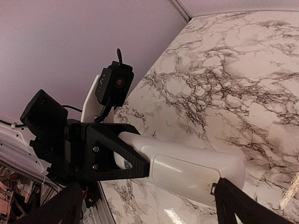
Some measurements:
the remote control @ (187,168) side relative to gripper (left/right) - right
the remote control @ (187,168) forward separation from the fingertips along the approach axis - 0.8 in
